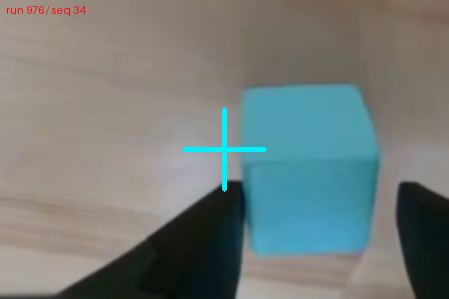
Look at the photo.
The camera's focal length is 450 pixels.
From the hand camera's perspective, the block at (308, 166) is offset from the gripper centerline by 14mm up.
